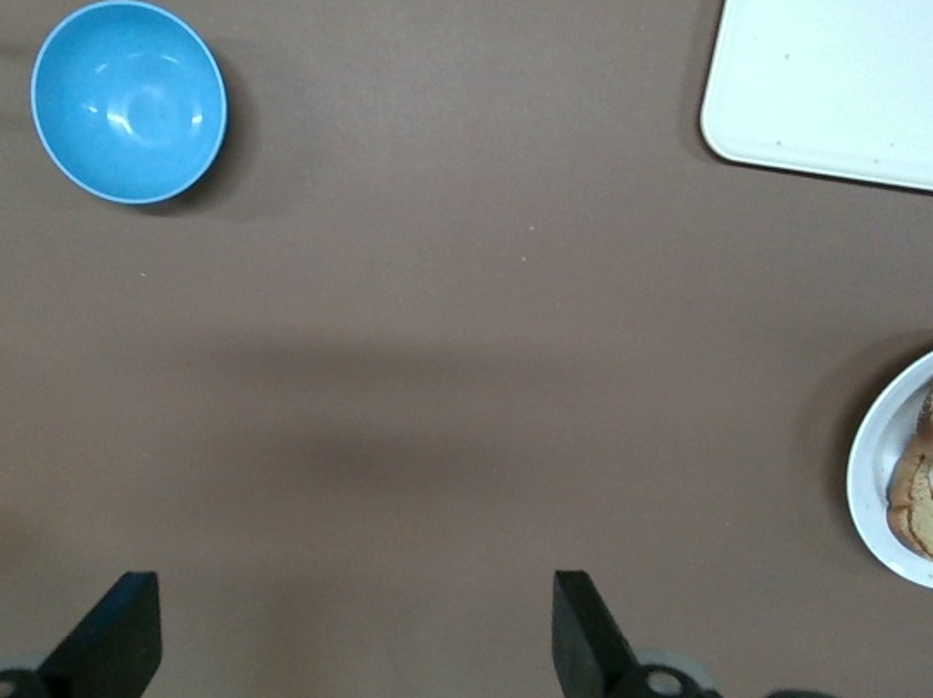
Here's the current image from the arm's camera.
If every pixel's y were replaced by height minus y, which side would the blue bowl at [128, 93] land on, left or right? left
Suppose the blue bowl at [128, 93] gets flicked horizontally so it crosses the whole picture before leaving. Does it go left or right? right
